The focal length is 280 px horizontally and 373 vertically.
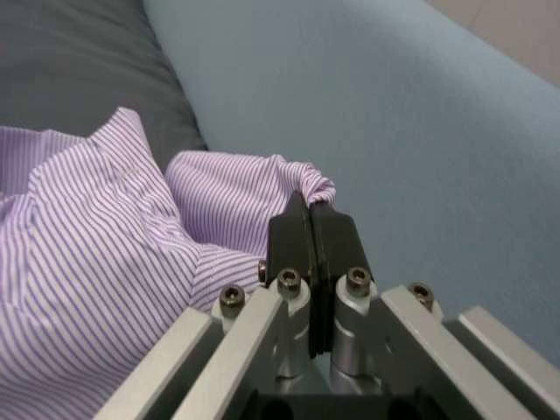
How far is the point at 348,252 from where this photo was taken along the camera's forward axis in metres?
0.104

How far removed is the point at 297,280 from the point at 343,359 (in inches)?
1.06

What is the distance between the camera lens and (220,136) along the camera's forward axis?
2.177ft

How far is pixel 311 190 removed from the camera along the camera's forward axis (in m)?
0.139

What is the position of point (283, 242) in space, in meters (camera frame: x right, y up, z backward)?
(0.003, -0.009, -0.109)

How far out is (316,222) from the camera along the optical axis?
11.9 cm

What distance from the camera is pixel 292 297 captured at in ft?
0.295

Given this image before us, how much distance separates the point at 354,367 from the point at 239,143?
0.547 m

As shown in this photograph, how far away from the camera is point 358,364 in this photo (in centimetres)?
9.4

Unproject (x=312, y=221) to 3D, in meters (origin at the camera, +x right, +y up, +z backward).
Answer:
(0.015, -0.004, -0.122)

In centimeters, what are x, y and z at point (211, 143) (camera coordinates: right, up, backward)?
(-16.0, 12.1, -69.5)

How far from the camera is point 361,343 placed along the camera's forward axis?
0.296 feet

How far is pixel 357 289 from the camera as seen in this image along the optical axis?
0.090 meters

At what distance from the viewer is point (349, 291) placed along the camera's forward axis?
91 mm
